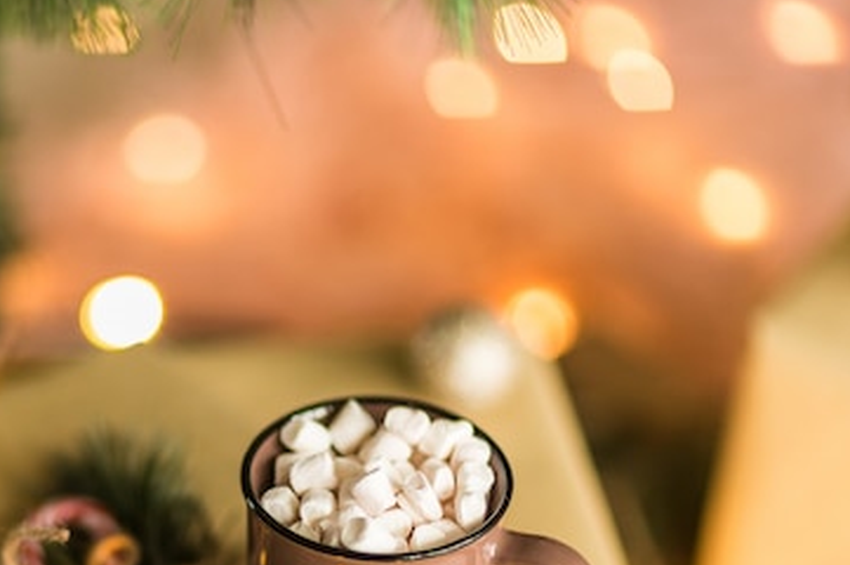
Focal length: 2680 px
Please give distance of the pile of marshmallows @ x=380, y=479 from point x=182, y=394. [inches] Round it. 9 inches
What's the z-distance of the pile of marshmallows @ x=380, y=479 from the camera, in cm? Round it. Approximately 86 centimeters.
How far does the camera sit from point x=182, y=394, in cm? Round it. Roughly 107 centimeters.
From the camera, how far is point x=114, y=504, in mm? Maybe 994 millimeters.
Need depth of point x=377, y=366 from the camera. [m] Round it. The depth is 1.13 meters.
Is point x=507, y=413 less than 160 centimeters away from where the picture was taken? Yes
